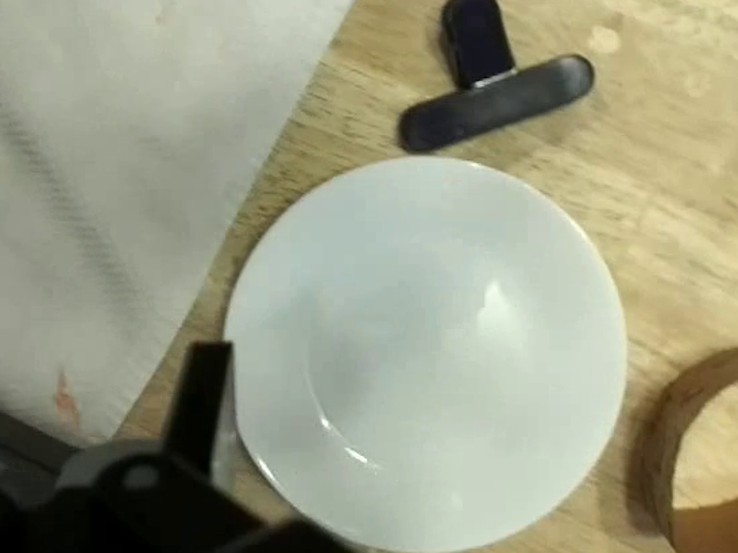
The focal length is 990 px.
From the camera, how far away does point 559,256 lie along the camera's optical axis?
1.392 ft

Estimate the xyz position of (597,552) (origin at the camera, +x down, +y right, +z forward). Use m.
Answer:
(0.124, 0.101, 0.451)

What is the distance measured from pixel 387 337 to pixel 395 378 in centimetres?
1.8

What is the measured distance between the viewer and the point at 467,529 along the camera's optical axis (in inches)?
17.04

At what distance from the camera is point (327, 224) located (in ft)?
1.39

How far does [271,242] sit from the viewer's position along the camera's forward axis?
423mm

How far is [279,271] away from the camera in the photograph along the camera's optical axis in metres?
0.43

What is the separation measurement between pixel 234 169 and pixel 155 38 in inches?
2.69

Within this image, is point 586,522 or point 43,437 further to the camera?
point 586,522

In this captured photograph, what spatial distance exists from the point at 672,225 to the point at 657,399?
76mm

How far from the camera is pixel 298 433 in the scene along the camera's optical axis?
43.2 centimetres

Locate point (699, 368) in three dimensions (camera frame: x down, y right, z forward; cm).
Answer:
(3.9, 14.1, 43.2)

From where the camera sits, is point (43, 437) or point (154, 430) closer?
point (43, 437)

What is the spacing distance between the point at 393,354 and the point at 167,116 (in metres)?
0.15

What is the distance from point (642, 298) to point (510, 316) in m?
0.06

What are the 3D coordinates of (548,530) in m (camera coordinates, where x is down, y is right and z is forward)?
(0.114, 0.080, 0.451)

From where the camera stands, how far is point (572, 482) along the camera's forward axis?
0.43m

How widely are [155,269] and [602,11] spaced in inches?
8.86

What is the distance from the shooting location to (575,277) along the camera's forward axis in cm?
42.5

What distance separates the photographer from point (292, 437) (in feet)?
1.42
